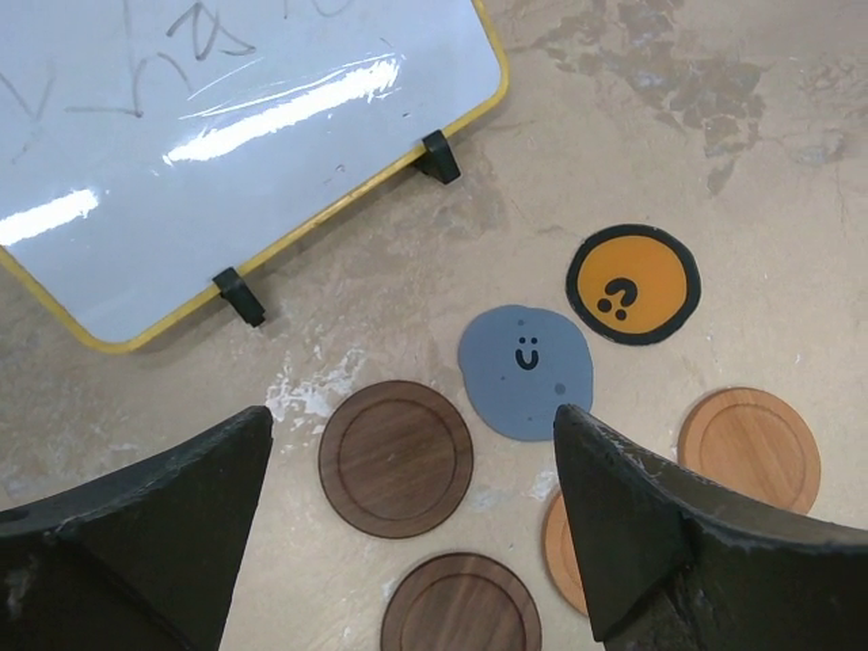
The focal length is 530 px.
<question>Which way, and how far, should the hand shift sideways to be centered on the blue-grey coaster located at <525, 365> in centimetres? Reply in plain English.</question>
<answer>Laterally, the blue-grey coaster located at <525, 365> lies away from the gripper tips by 6.2cm right.</answer>
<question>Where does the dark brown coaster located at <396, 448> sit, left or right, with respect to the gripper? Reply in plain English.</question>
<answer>Relative to the gripper, the dark brown coaster located at <396, 448> is on the left.</answer>
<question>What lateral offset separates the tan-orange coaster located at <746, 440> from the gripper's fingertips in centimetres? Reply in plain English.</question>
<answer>Measured sideways from the fingers, the position of the tan-orange coaster located at <746, 440> is 20.0cm right.</answer>
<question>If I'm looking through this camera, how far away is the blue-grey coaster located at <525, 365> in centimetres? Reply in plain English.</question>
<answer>The distance between the lens and the blue-grey coaster located at <525, 365> is 32.9cm.</answer>
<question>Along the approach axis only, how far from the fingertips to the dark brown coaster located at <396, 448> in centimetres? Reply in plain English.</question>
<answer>The along-axis distance from the fingertips to the dark brown coaster located at <396, 448> works out to 7.6cm.</answer>
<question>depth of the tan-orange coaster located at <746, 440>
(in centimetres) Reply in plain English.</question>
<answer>The tan-orange coaster located at <746, 440> is at a depth of 32.7cm.</answer>
